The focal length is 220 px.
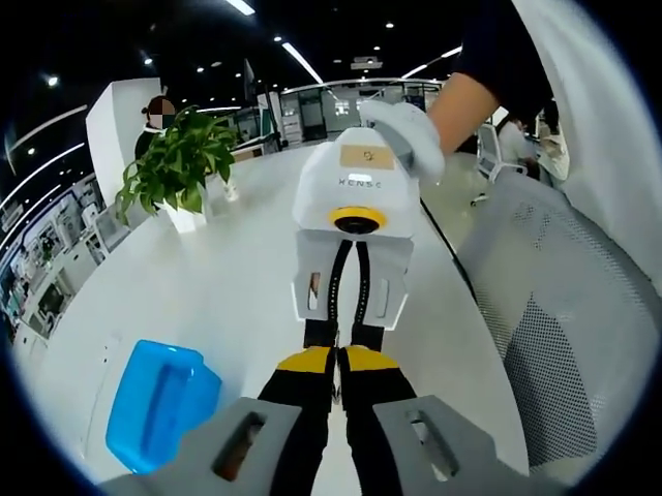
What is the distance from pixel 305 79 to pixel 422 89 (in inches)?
121.85

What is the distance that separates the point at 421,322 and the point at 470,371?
0.268 ft

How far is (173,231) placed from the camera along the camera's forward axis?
57.4 centimetres

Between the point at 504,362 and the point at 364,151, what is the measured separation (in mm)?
243

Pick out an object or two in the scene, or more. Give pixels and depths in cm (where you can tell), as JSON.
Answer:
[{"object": "leafy plant", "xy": [175, 164], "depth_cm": 35.6}, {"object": "grey mesh chair", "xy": [559, 319]}]

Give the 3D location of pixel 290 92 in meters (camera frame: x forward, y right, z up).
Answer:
(4.718, -1.218, 4.249)

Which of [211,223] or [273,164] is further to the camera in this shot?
[273,164]

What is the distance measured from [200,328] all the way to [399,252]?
281mm

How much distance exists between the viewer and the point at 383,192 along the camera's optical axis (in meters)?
0.09

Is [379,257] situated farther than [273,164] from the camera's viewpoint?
No

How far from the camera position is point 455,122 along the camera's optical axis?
0.607 feet

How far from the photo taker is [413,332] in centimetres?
21.6

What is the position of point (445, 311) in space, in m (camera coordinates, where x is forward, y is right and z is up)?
(0.228, 0.130, -0.074)

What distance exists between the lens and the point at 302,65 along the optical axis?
365.0 cm

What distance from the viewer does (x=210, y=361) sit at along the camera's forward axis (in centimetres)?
20.9

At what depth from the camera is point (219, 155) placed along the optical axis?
45.7 centimetres

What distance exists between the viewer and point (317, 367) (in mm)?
87

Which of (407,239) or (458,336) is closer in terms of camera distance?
(407,239)
